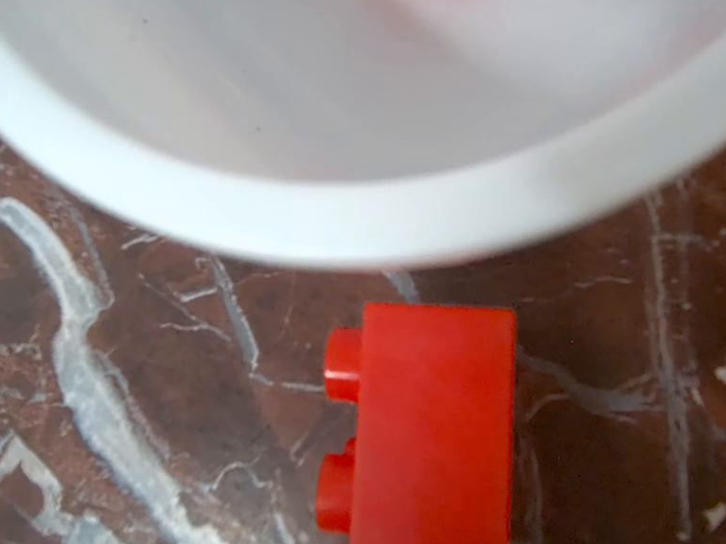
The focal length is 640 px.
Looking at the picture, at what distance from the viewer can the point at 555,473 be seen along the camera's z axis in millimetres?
105

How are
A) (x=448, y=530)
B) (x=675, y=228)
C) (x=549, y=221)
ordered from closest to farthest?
(x=549, y=221)
(x=448, y=530)
(x=675, y=228)

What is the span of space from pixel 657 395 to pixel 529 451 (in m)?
0.022

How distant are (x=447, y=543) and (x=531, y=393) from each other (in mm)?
37

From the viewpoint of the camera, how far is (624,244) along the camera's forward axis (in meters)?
0.106

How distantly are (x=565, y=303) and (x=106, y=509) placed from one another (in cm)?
8.9

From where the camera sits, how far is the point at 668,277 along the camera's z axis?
0.341 ft

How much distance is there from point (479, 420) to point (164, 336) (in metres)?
0.067

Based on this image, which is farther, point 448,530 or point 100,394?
point 100,394

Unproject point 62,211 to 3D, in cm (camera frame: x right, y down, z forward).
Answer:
(-5.9, -1.1, 12.9)

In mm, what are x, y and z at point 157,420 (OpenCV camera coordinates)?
(-37, 25, 120)

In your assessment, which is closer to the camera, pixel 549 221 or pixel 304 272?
pixel 549 221

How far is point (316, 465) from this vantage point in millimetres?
113

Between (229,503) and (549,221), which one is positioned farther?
(229,503)

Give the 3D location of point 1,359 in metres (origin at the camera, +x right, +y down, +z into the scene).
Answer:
(-0.070, 0.016, 0.128)

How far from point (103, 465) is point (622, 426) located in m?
0.092

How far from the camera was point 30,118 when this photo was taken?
55 millimetres

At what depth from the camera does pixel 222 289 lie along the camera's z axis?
0.120 metres

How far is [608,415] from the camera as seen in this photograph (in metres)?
0.104

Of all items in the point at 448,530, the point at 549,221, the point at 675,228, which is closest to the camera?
the point at 549,221

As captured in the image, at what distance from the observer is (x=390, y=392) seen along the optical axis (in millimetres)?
79

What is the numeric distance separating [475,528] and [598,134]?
0.049m

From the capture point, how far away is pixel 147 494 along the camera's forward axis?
0.390 feet
